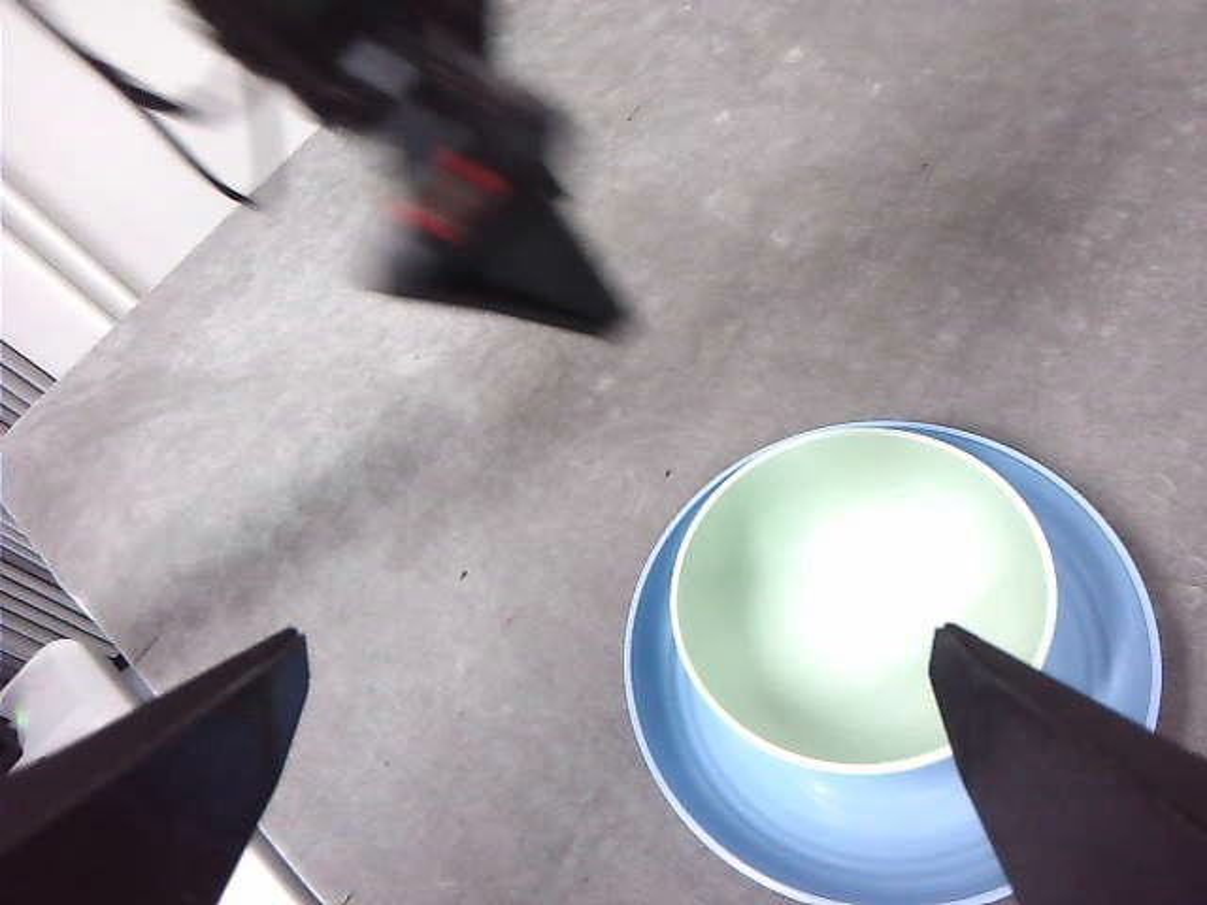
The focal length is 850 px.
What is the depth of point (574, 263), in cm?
27.2
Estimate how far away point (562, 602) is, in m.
0.42
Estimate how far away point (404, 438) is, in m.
0.53
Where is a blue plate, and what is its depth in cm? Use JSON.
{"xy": [819, 838], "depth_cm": 31.7}
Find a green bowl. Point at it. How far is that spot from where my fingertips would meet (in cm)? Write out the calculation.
Where the fingertips would meet: at (625, 653), depth ≈ 12.3 cm
Green bowl: at (857, 538), depth ≈ 37.4 cm
Ahead = object depth - fingertip depth = 37.4 - 12.3 = 25.1 cm
Right of the fingertips ≈ 10.4 cm
Down from the fingertips ≈ 0.9 cm
Distance = √(ahead² + right² + down²) = √(25.1² + 10.4² + 0.9²) = 27.2 cm
